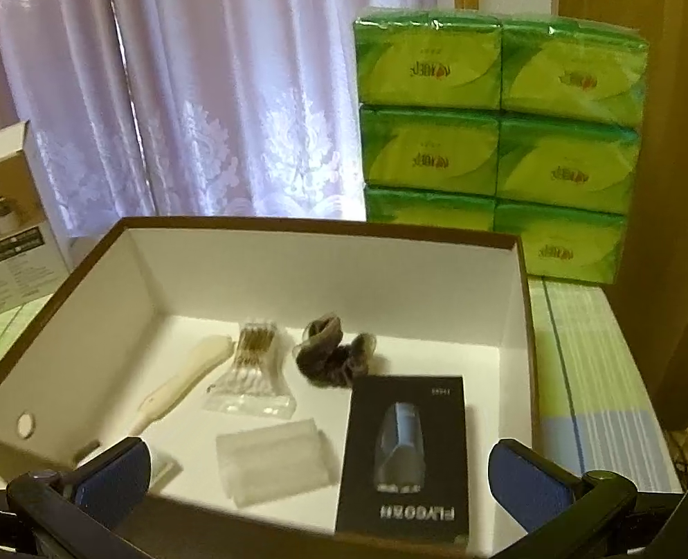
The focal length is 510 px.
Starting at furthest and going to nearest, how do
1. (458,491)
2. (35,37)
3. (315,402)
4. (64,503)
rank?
(35,37), (315,402), (458,491), (64,503)

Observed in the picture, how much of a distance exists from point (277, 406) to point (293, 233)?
0.456 feet

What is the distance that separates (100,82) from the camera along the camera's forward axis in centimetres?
126.5

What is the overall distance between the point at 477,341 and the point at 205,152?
1191 millimetres

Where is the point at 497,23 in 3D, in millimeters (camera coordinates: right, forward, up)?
(132, 393, 220)

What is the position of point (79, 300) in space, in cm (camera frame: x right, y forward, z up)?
(-21.5, 38.3, -1.4)

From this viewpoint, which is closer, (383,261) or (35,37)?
(383,261)

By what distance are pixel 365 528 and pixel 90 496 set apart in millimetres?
218

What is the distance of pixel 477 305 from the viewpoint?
16.31 inches

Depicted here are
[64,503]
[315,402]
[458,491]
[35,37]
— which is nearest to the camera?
[64,503]

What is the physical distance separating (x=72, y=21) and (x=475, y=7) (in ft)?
3.51

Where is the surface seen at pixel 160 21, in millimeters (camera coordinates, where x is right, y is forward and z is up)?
(-482, 1211, 704)

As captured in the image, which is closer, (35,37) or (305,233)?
(305,233)

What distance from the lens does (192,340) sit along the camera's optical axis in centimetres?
47.4

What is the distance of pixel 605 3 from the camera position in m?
0.43

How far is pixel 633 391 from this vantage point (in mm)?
387

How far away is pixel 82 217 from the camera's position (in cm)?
154.5

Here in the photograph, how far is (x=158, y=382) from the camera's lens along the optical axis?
0.44 meters

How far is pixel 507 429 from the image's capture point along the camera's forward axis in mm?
333

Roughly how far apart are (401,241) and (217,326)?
0.20 m

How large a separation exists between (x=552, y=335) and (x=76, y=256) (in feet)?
1.85

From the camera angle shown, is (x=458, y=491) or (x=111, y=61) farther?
(x=111, y=61)

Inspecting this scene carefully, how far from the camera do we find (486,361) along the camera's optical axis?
0.43 metres
